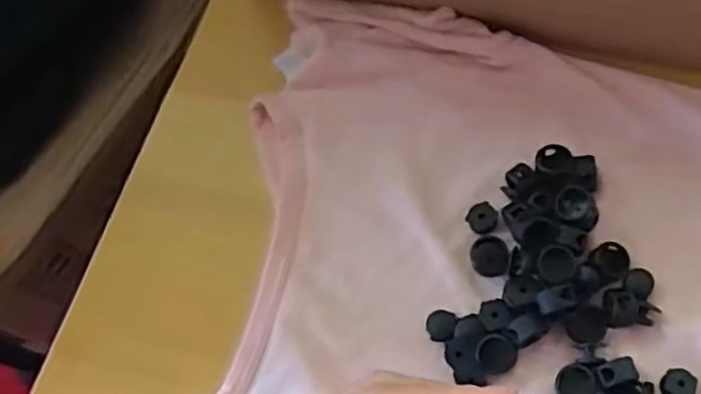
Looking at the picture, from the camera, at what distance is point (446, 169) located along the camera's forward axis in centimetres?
33.1

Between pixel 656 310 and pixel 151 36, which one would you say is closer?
pixel 656 310

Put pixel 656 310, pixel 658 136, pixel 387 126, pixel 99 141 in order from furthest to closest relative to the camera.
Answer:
1. pixel 99 141
2. pixel 387 126
3. pixel 658 136
4. pixel 656 310

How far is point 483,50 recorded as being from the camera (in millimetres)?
340

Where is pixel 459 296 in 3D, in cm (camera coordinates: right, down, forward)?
(4.9, 4.4, 30.5)

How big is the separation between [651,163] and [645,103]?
3.1cm

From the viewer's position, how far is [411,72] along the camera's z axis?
1.145ft

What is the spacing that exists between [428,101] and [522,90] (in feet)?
0.15

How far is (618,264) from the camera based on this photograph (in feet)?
0.96

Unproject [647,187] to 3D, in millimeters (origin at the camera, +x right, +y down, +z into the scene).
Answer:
(137, -5, 305)

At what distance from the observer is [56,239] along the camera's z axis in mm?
450

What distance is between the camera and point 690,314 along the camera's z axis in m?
0.28

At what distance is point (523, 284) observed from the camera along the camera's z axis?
291mm

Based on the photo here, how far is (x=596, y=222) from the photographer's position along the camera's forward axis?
30.2 cm

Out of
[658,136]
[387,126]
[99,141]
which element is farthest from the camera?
[99,141]

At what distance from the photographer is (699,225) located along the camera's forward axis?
0.29m

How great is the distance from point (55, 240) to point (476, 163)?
0.26 metres

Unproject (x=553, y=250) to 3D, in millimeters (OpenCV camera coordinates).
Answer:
(87, 23, 288)

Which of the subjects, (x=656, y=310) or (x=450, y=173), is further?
(x=450, y=173)

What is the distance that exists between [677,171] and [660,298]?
6.2 centimetres

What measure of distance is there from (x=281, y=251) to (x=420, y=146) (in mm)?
81

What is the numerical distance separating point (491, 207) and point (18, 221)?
0.28 metres

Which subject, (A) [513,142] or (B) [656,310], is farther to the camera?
(A) [513,142]
